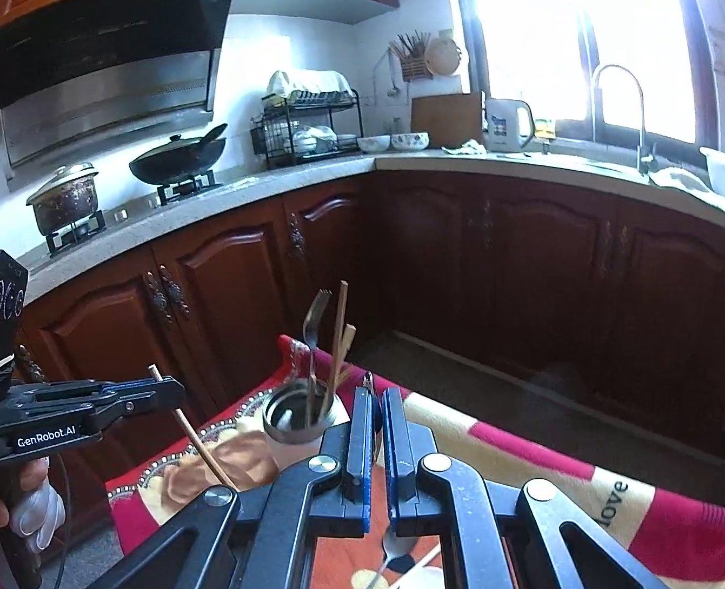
The surface at (x=147, y=397) sits 15.6 cm from the camera.
The estimated depth of the surface at (x=208, y=233) from the camera is 78.3 cm.
In the real scene, the surface at (x=345, y=343) and the surface at (x=147, y=397) are separated by 21.4 cm, point to point.
The depth of the surface at (x=313, y=316) is 35.3 cm.
Of the surface at (x=378, y=296) and the surface at (x=321, y=482), the one nearer the lens is the surface at (x=321, y=482).
